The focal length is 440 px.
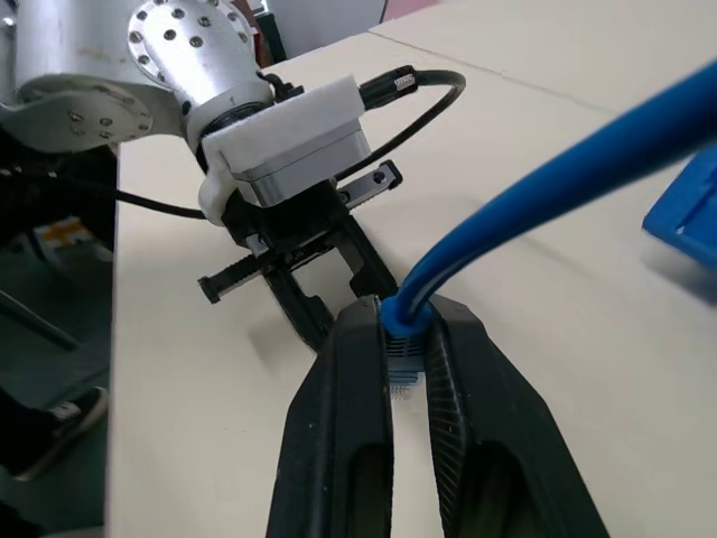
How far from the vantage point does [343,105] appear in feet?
0.463

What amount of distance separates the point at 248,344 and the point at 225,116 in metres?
0.118

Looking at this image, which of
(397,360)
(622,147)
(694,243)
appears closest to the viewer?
(622,147)

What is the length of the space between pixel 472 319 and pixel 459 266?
0.019 metres

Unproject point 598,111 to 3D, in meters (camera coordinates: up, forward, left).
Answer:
(0.117, 0.325, -0.182)

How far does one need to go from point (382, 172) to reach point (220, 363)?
12.9 centimetres

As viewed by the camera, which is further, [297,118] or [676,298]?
[676,298]

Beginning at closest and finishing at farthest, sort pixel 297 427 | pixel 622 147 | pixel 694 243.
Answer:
pixel 622 147, pixel 297 427, pixel 694 243

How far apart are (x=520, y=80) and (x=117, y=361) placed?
15.38 inches

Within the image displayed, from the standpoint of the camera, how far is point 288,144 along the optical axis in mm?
140

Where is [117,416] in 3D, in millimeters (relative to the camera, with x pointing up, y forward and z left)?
(-75, 224, 121)

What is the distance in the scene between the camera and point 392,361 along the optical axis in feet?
0.296

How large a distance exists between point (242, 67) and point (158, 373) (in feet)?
0.533

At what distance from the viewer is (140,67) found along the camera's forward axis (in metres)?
0.188

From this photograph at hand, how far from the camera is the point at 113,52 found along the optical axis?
0.185 m

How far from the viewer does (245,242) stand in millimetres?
191

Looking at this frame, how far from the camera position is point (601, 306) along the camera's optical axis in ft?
0.664

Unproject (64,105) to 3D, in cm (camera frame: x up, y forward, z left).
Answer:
(7.1, 19.0, 12.5)

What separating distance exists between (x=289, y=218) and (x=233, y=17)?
0.329 feet

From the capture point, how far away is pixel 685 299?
0.195 m

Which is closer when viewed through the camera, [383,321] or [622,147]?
[622,147]

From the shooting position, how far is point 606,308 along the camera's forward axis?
20.1cm

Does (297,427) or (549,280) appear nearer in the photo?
(297,427)
